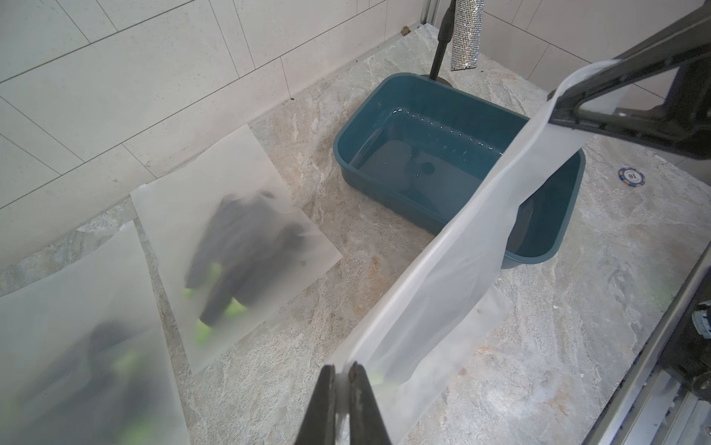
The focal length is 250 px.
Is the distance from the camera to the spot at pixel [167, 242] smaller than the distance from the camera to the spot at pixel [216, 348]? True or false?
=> False.
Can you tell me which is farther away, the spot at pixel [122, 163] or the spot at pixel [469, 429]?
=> The spot at pixel [122, 163].
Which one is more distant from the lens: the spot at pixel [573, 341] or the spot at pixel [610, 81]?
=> The spot at pixel [573, 341].
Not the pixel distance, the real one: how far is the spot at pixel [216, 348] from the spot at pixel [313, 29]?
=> 22.3 in.
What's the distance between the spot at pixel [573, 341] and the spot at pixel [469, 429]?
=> 7.3 in.
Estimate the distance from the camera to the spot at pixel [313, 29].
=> 19.8 in.
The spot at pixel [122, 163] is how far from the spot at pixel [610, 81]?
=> 25.5 in.
